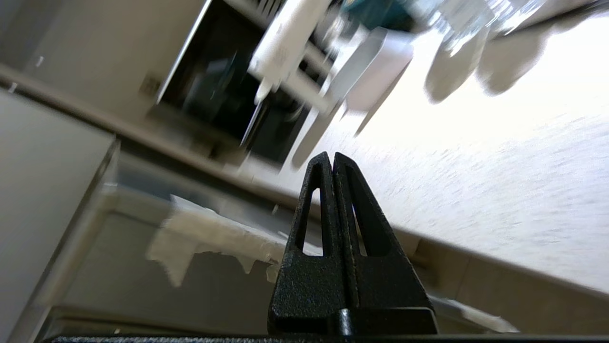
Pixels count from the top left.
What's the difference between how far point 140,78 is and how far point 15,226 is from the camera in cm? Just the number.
77
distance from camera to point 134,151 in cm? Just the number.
74
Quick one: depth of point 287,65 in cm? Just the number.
61
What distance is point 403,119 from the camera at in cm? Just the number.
49
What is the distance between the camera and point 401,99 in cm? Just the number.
51
